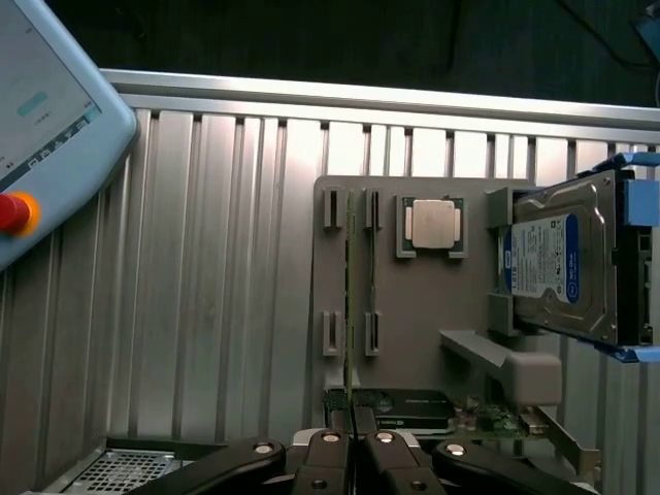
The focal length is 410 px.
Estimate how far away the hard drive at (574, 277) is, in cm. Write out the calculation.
Physical size ≈ 10.3 cm
Edge pixels: (574, 180), (575, 338)
Size in pixels = √((575 − 574)² + (338 − 180)²) = 158 px
Distance = focal length × physical size ÷ size in pixels = 410 × 10.3 ÷ 158 = 26.7 cm
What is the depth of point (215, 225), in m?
0.375
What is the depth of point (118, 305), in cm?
37.0
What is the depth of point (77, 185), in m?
0.331
